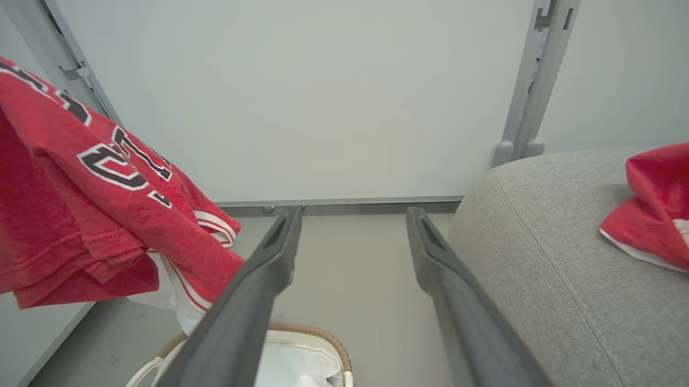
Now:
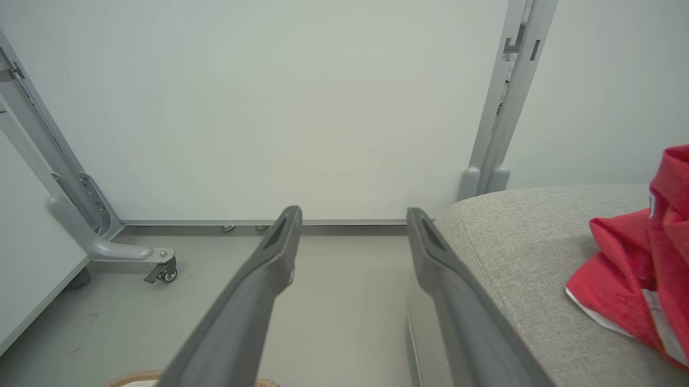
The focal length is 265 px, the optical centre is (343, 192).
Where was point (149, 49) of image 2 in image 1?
[199, 41]
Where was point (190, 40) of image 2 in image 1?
[235, 30]
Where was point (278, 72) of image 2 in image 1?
[315, 56]
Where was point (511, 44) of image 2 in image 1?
[543, 14]
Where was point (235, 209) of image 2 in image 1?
[275, 190]
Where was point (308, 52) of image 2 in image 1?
[343, 36]
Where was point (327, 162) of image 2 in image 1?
[360, 141]
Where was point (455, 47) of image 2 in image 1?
[486, 21]
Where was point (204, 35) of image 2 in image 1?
[248, 25]
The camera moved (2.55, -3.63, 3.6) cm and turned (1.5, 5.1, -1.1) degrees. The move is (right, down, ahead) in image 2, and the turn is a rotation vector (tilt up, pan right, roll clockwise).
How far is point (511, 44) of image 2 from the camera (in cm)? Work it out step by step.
Same point in image 1: (543, 14)
Lens distortion: too large to triangulate
Estimated depth ≈ 47.1 cm
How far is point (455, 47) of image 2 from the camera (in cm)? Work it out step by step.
Same point in image 1: (486, 21)
Lens distortion: small
Without the rotation = (486, 21) rotated by (-1.5, -5.1, 1.1) degrees = (458, 40)
Shift in y = 40 - 47 = -7 px, too small to triangulate
Estimated depth ≈ 47.5 cm
